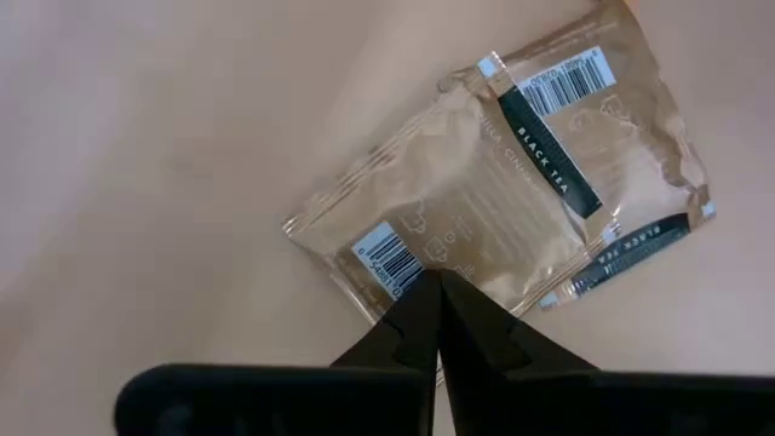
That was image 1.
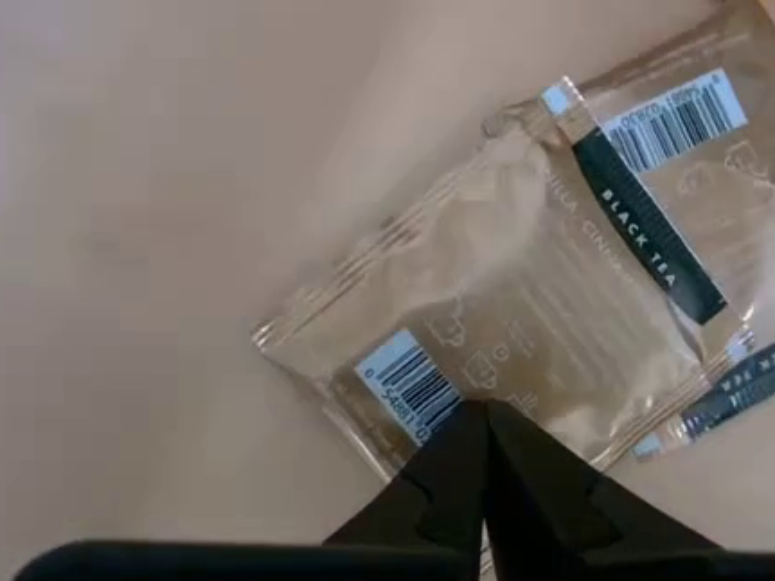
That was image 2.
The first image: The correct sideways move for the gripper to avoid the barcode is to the left.
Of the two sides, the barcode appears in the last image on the right.
